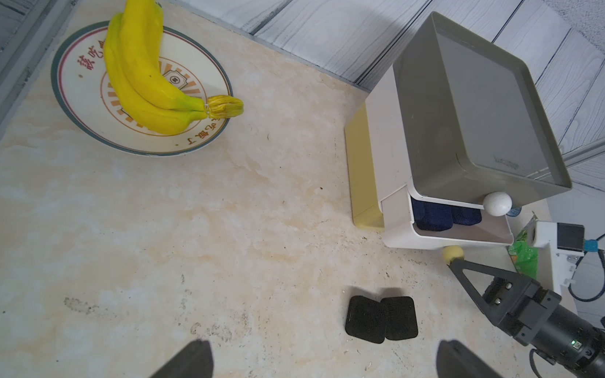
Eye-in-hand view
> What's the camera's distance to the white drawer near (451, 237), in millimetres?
approximately 327 millimetres
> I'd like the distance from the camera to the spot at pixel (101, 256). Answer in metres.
approximately 0.278 metres
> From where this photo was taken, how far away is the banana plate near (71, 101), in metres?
approximately 0.311 metres
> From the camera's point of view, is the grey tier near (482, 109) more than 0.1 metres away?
yes
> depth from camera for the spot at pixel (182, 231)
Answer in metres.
approximately 0.315 metres
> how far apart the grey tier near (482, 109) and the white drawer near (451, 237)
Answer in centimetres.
approximately 15.7 centimetres
